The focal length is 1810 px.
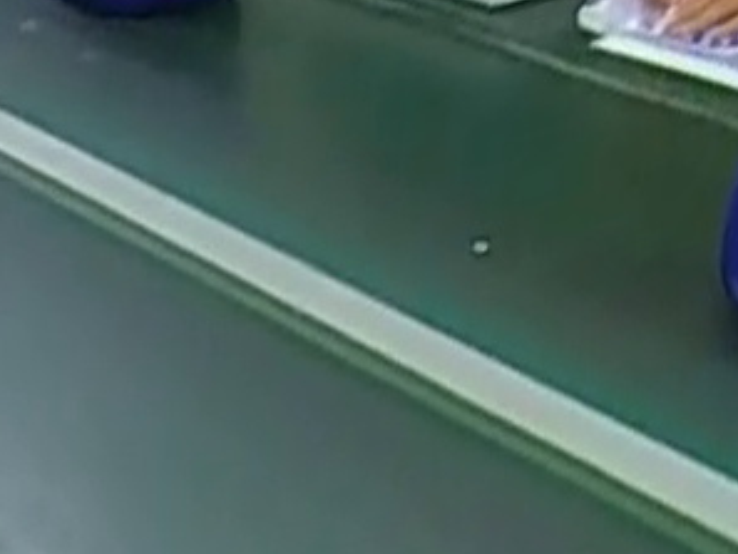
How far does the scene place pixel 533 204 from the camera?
4.950 ft

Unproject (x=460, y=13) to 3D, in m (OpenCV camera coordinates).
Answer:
(0.077, -0.222, 1.535)

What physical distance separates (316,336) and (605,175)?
565 millimetres

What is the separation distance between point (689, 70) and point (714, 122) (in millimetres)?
48

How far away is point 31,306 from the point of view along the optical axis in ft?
3.929

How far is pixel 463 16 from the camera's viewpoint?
1.538m

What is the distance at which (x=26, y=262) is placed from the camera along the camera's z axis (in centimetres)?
120.4

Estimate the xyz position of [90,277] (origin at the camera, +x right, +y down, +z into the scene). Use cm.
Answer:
(-18.1, 0.0, 117.5)

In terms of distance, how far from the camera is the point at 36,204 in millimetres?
1208

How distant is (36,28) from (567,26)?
1.533ft

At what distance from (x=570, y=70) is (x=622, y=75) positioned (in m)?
0.044

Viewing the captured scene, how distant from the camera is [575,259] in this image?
1511mm

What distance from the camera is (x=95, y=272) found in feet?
3.842

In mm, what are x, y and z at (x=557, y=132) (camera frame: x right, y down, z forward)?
(150, -114, 1448)

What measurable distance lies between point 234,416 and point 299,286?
81mm

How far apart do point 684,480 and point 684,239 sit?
2.055 feet

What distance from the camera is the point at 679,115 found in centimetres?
139.6

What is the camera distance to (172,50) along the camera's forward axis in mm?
1572
